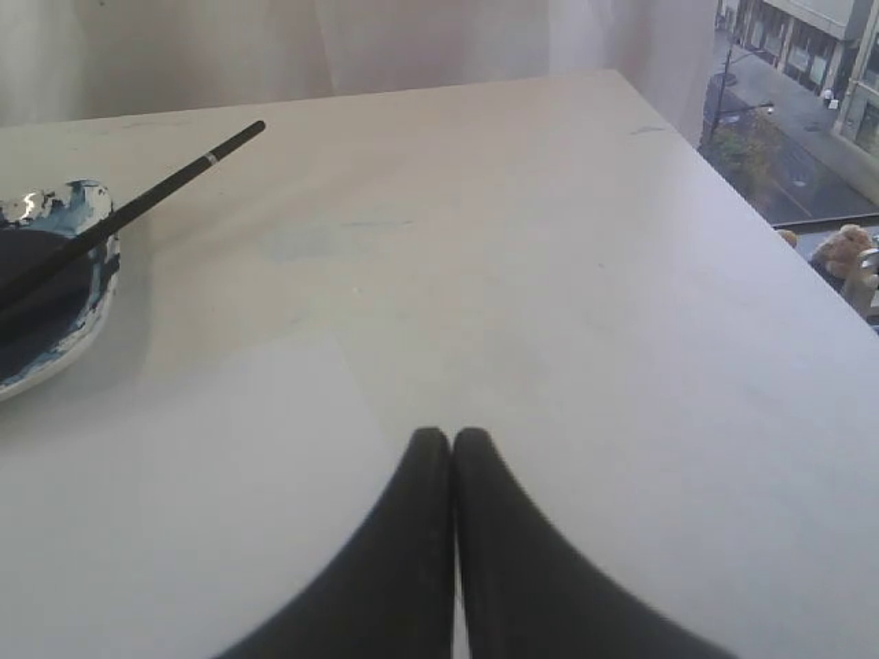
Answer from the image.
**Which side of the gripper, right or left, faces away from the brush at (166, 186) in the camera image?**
right

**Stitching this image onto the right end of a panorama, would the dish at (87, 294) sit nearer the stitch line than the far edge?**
yes

